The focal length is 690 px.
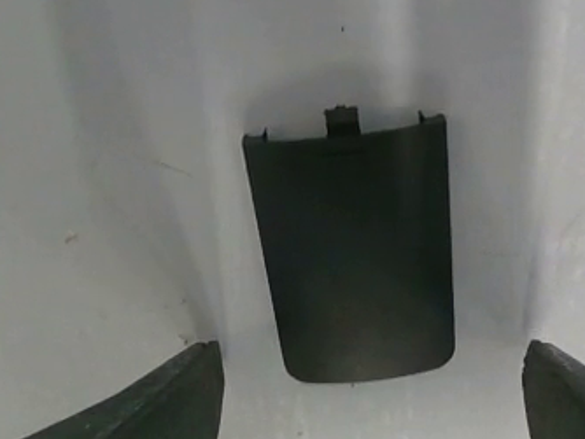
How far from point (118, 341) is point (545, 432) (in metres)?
0.093

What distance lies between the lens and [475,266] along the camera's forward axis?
0.142m

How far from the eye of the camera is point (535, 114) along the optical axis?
0.422 ft

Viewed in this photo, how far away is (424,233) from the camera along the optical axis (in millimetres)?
135

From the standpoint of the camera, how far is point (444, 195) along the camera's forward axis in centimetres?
13.2

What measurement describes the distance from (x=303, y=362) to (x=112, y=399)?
0.051 m

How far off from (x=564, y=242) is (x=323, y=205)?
0.171 feet

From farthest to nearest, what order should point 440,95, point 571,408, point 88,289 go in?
point 88,289, point 440,95, point 571,408

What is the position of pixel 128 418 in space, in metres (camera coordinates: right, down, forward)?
(-0.023, 0.029, 0.100)

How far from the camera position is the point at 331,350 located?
0.148 meters

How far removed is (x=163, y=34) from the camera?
12.7 centimetres

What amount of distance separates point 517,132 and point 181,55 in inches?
2.53

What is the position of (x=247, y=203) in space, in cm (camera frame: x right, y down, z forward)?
(-0.9, -0.3, 14.0)

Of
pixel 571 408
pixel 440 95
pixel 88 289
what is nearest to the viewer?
pixel 571 408

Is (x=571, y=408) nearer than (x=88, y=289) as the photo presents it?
Yes

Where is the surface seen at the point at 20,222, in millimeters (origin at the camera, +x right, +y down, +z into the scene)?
(-54, 1, 144)

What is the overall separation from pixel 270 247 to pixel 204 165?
2.1cm

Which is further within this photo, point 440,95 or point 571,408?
point 440,95

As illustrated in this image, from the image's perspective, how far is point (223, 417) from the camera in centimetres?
16.2

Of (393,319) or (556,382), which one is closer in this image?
(556,382)

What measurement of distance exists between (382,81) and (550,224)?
46 mm

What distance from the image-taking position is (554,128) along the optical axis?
130 millimetres

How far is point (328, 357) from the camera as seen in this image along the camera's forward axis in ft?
0.488
